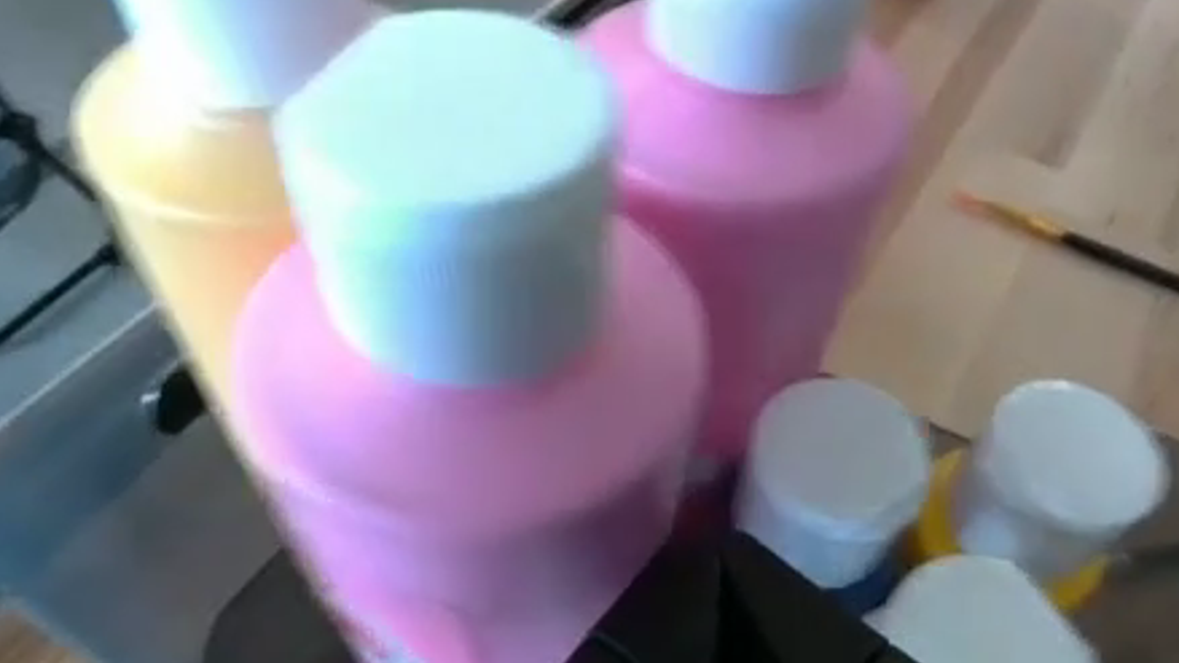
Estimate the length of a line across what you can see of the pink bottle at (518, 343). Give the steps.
Physical size ≈ 4.9 cm
Opposite edges: (249, 452), (680, 279)
Size in the image = sqrt((680 - 249)^2 + (452 - 279)^2) = 464 px
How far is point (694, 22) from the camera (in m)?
0.11
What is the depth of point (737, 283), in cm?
11.9
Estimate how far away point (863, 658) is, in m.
0.07
